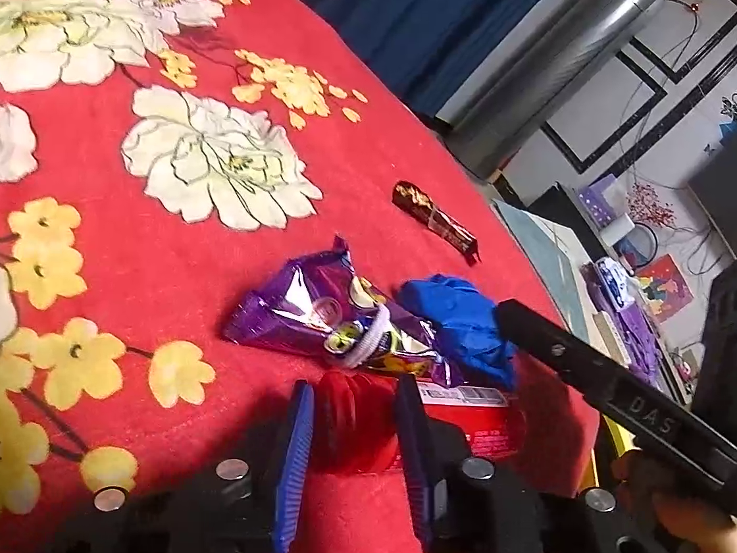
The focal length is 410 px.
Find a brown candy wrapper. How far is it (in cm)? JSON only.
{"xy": [410, 198], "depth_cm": 27.1}
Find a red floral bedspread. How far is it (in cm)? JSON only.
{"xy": [77, 141], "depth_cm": 12.9}
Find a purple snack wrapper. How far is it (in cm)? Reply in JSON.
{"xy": [315, 308], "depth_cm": 13.5}
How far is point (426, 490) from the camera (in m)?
0.072
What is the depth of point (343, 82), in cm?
33.9
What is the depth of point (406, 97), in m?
2.088
